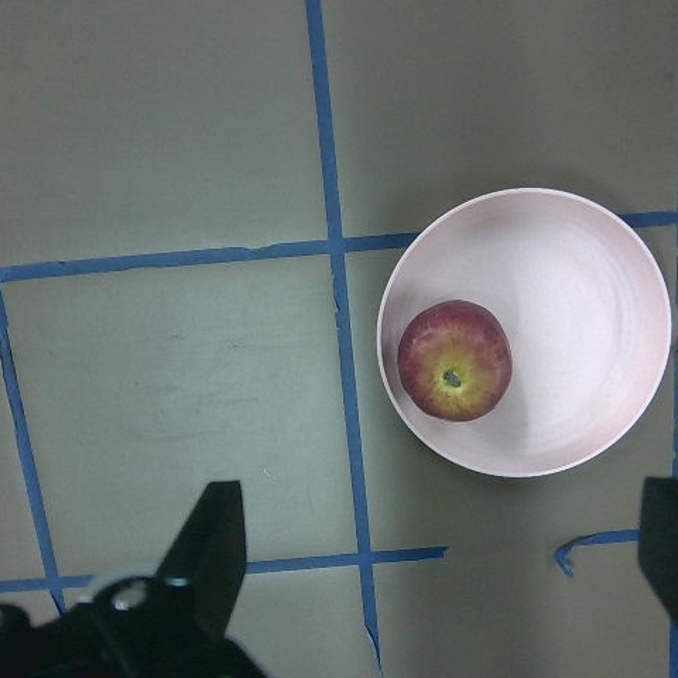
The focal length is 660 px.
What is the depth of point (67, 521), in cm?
49.2
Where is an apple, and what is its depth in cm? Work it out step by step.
Position in the image: (454, 360)
Edge pixels: (428, 309), (481, 415)
Span in pixels = √((481 - 428)² + (415 - 309)²) = 119 px
Real span ≈ 7.3 cm
Distance from the camera = focal length × real span / span in pixels = 660 × 7.3 / 119 = 40.5 cm
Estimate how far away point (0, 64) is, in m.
0.422
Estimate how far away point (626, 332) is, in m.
0.460
